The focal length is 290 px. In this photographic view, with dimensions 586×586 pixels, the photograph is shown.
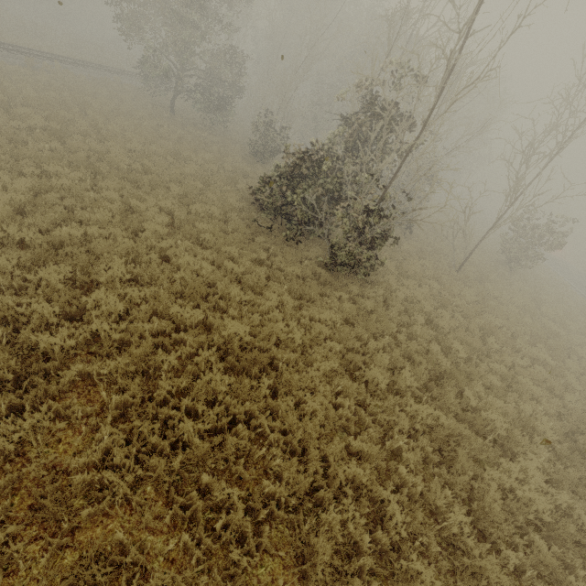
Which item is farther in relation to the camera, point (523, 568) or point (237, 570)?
point (523, 568)

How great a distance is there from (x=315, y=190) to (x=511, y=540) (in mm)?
10310

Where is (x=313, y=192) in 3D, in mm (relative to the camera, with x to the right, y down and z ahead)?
(755, -3673, 10734)

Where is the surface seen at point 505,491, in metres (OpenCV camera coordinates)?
(4.23, 3.94, 5.82)

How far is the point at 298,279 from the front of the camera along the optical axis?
1045cm

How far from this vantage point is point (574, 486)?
6527 mm

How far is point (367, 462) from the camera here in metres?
5.19

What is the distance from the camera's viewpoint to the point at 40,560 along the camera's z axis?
130 inches

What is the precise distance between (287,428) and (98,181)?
1065cm

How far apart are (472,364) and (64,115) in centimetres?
1965

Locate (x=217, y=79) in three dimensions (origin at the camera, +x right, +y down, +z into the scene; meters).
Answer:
(-6.37, -18.04, 24.72)

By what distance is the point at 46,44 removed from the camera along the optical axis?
1121 inches

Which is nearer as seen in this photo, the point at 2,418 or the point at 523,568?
the point at 2,418

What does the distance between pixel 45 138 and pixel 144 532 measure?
45.2 feet

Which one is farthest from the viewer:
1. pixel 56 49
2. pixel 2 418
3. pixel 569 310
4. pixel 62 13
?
pixel 62 13

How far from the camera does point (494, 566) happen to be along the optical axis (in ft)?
14.0

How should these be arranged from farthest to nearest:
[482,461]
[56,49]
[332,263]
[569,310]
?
1. [56,49]
2. [569,310]
3. [332,263]
4. [482,461]

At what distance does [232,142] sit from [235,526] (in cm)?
2532

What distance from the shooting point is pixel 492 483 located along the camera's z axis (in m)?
5.64

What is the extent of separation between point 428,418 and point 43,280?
335 inches

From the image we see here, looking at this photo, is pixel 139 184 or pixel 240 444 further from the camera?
pixel 139 184
